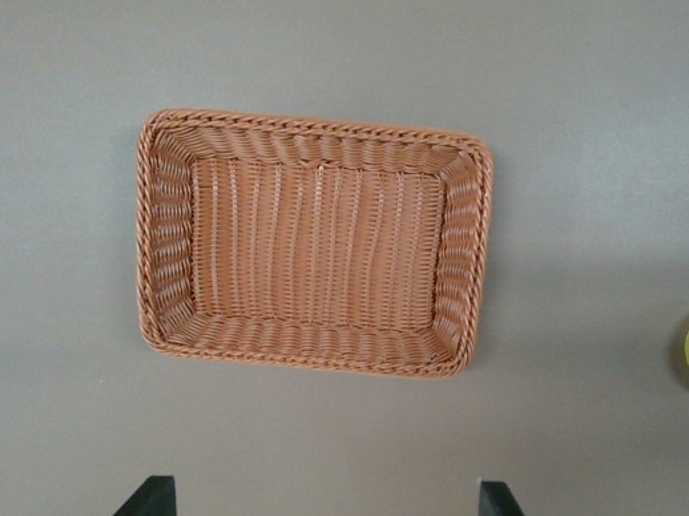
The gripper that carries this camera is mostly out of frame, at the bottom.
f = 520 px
How far must I translate sideways so my jaws align with the wicker basket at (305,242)?
A) 2 inches right
B) 2 inches left
Answer:
B
How much does the wrist need to advance for the fingertips to be even with the wicker basket?
A) 16 inches
B) 26 inches
C) 64 inches
D) 41 inches
Answer:
A
Compute the up-down displacement of the wicker basket from the gripper's pointing axis in the gripper's frame.
A) 4 inches up
B) 4 inches down
Answer:
A
